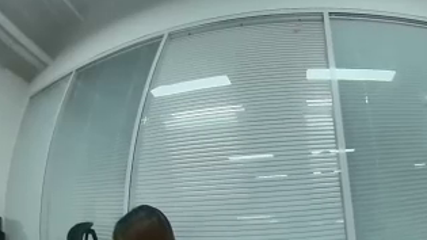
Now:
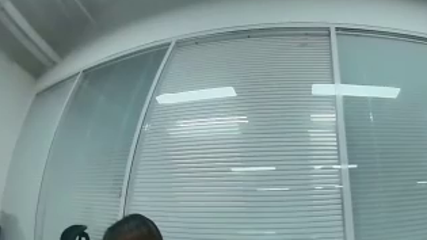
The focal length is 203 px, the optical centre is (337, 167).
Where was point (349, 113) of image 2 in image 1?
[344, 97]
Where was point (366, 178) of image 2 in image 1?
[364, 161]
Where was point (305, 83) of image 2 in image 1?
[300, 69]
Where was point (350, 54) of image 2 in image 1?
[344, 39]
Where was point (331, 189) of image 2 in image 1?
[329, 172]
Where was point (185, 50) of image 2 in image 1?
[177, 42]
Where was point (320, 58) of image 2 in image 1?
[314, 44]
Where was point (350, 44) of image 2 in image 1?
[344, 28]
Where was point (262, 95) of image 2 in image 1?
[257, 83]
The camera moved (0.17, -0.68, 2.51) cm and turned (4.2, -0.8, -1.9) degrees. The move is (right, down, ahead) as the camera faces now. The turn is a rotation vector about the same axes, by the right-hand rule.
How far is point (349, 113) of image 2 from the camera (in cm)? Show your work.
Match in image 1: (344, 97)
Lens distortion: small
Without the rotation = (344, 97) rotated by (-4.2, 0.8, 1.9) degrees = (349, 114)
Disparity in y = 114 − 113 = 1 px, too small to triangulate
Depth ≈ 97.2 cm
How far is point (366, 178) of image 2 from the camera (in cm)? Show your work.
Match in image 1: (364, 161)
Lens distortion: small
Without the rotation = (364, 161) rotated by (-4.2, 0.8, 1.9) degrees = (367, 177)
Disparity in x = 367 − 366 = 1 px, too small to triangulate
Depth ≈ 88.5 cm
